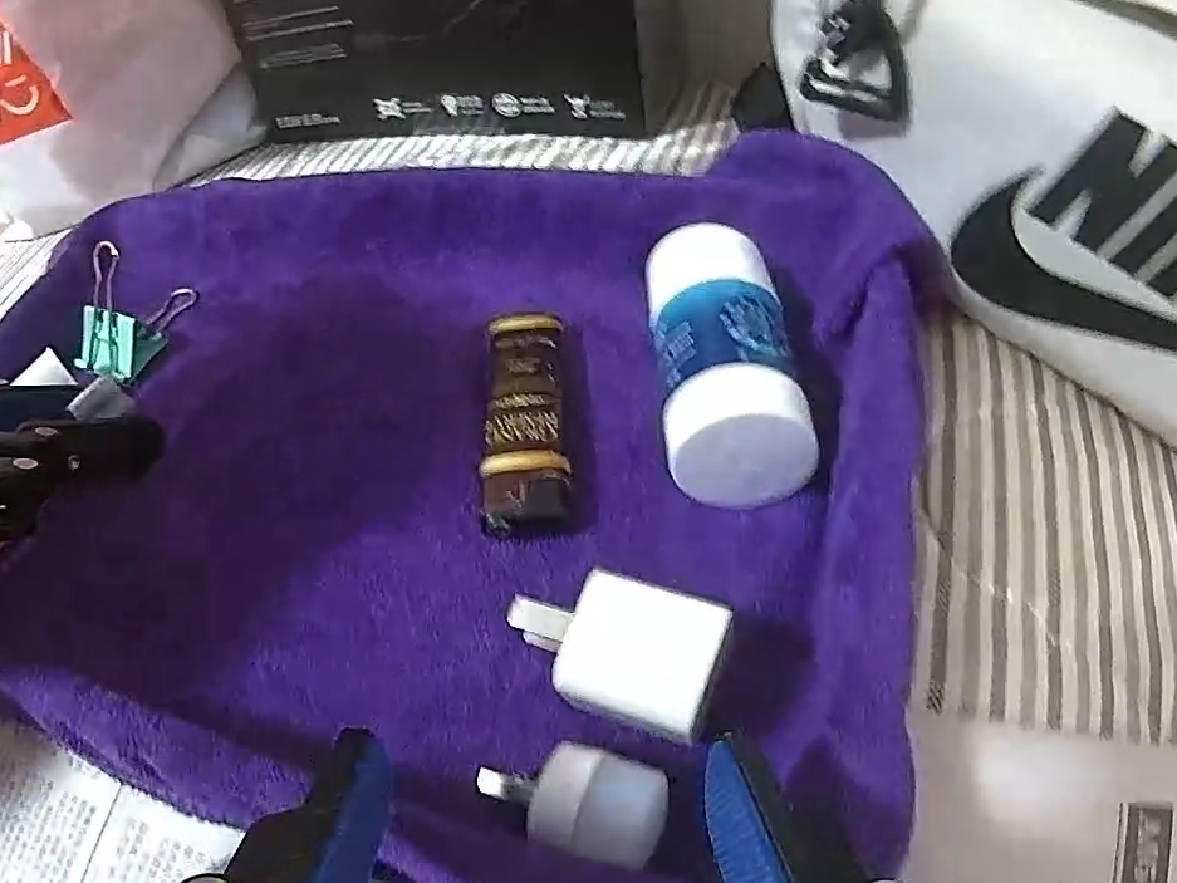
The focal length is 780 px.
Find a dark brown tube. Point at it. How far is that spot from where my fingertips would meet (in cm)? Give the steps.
Where the fingertips would meet: pixel (555, 765), depth ≈ 12.9 cm
Dark brown tube: pixel (526, 421), depth ≈ 20.4 cm
Ahead = object depth - fingertip depth = 20.4 - 12.9 = 7.5 cm
Right of the fingertips ≈ -0.7 cm
Down from the fingertips ≈ -7.1 cm
Total distance = √(ahead² + right² + down²) = √(7.5² + (-0.7)² + (-7.1)²) = 10.4 cm
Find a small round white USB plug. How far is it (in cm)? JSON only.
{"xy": [607, 804], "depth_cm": 13.4}
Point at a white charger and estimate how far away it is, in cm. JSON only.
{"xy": [632, 660], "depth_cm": 14.6}
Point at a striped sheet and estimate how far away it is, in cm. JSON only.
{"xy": [1160, 641], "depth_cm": 15.6}
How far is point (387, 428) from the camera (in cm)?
22.4
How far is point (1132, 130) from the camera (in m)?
0.13
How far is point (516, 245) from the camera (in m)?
0.25
